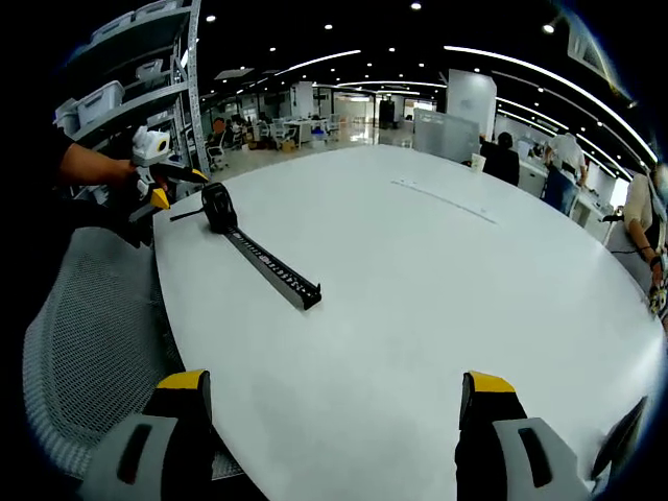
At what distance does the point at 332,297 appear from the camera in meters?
0.248

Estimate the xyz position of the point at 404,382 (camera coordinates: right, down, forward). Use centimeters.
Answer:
(5.9, 10.4, 17.0)

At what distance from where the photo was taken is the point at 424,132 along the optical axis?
1002mm

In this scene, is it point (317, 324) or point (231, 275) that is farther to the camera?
point (231, 275)

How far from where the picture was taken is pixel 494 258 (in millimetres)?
305

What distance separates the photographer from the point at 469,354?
186mm

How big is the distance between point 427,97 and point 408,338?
622.8 cm

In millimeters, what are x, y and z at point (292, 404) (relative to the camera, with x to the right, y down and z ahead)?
(-37, 116, 156)

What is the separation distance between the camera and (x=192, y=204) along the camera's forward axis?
0.500m

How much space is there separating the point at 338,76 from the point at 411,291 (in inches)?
258.84

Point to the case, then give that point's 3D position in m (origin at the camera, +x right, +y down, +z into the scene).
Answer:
(217,207), at (-0.218, -0.106, 0.350)

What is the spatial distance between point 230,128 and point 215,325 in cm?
571.1

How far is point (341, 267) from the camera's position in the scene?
0.940ft

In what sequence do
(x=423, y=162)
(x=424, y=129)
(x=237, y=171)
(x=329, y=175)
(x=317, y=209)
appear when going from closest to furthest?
(x=317, y=209)
(x=329, y=175)
(x=423, y=162)
(x=424, y=129)
(x=237, y=171)

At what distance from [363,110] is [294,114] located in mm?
1836

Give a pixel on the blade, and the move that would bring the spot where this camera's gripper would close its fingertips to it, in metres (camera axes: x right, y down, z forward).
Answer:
[273,269], offset (-0.085, -0.056, 0.146)

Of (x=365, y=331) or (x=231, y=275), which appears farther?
(x=231, y=275)

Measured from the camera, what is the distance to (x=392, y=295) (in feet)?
0.818

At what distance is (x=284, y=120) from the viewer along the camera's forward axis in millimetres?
4022
